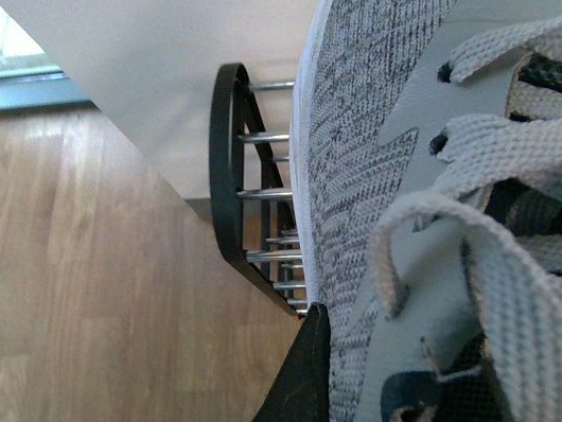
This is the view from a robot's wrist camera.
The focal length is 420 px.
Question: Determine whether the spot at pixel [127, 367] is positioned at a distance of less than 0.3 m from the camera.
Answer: No.

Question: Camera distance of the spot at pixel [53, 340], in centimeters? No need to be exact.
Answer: ~82 cm.

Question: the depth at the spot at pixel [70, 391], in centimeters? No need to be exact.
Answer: ~78 cm.

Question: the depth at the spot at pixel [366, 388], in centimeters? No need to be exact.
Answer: ~7 cm.

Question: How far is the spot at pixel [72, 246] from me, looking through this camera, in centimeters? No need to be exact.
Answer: ~88 cm.

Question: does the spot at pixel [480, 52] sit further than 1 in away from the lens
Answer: Yes.

